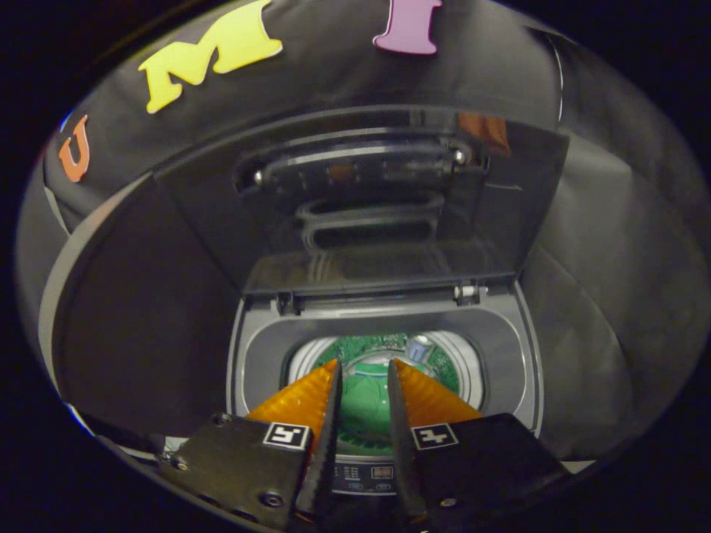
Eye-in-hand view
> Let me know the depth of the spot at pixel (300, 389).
From where the picture was taken, the spot at pixel (300, 389) is about 3.9 inches away.
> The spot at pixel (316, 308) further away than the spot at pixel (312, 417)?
yes
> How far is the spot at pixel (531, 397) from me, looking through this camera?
The spot at pixel (531, 397) lies at roughly 6.3 inches from the camera.
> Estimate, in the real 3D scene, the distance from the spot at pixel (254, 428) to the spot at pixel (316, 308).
From the spot at pixel (254, 428) to the spot at pixel (316, 308) it is 8.4 inches.
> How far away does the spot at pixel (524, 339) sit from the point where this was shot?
The range from the camera to the spot at pixel (524, 339) is 7.8 inches.
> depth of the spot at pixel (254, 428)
From where the picture was taken, the spot at pixel (254, 428) is about 2.3 inches away.
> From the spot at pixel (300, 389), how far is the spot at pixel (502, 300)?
From the spot at pixel (300, 389) to the spot at pixel (502, 300) it is 9.3 inches.
